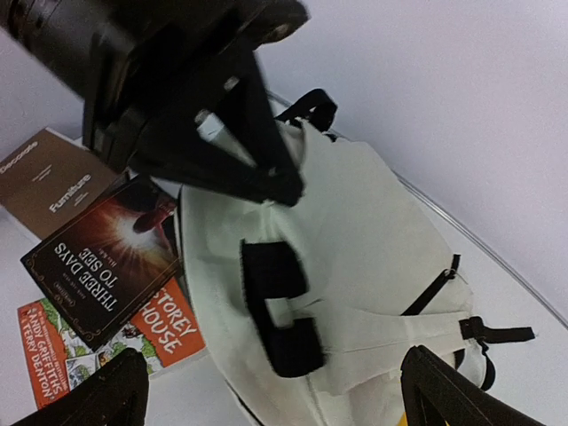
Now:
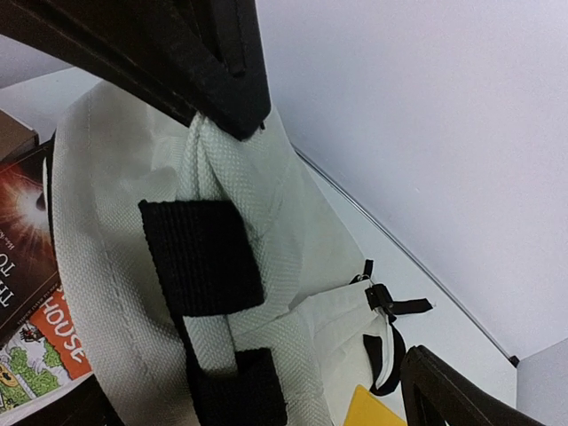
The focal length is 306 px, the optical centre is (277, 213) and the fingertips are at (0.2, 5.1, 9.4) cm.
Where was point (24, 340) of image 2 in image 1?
[125, 337]
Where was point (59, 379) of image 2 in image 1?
[152, 366]
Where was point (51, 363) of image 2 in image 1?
[147, 354]
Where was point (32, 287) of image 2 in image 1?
[132, 295]
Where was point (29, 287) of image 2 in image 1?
[130, 295]
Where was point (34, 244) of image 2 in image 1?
[132, 261]
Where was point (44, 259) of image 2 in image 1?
[142, 272]
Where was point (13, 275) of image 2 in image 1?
[116, 286]
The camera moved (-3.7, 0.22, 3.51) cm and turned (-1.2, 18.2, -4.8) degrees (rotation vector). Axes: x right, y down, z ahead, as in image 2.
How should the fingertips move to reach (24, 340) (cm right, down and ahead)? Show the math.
In image 1: (125, 337)
Lens distortion: too large to triangulate
Depth ≈ 16.9 cm
Right of the camera ≈ -20.0 cm
Down from the camera ≈ 10.0 cm
Offset = (right, down, depth) − fingertips = (-20.0, 10.0, 16.9) − (0.2, 5.1, 9.4) = (-20.2, 4.9, 7.5) cm
Between the fingers? no
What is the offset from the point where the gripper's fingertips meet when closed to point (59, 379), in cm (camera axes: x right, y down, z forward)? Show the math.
In image 1: (152, 366)
Lens distortion: too large to triangulate
Depth ≈ 16.7 cm
Right of the camera ≈ -16.6 cm
Down from the camera ≈ 12.6 cm
Offset = (right, down, depth) − fingertips = (-16.6, 12.6, 16.7) − (0.2, 5.1, 9.4) = (-16.8, 7.5, 7.3) cm
Between the fingers? no
